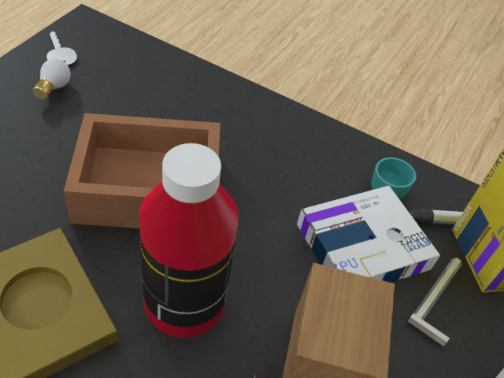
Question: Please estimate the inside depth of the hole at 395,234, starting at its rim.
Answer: Approximately 4 millimetres.

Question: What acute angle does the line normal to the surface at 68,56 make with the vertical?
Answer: Approximately 0°.

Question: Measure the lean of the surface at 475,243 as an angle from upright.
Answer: Approximately 0°.

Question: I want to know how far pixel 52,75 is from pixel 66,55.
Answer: Approximately 56 millimetres.

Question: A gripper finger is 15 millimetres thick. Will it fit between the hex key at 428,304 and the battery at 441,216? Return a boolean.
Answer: True

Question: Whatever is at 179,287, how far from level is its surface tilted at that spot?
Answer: Approximately 90°.

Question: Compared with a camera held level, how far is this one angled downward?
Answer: Approximately 49°.

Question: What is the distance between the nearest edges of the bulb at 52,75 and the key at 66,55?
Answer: Approximately 12 millimetres.

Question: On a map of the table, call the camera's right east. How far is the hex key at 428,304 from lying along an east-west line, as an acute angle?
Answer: Approximately 52°.

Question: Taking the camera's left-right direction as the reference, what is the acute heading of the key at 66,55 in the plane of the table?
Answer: Approximately 65°.

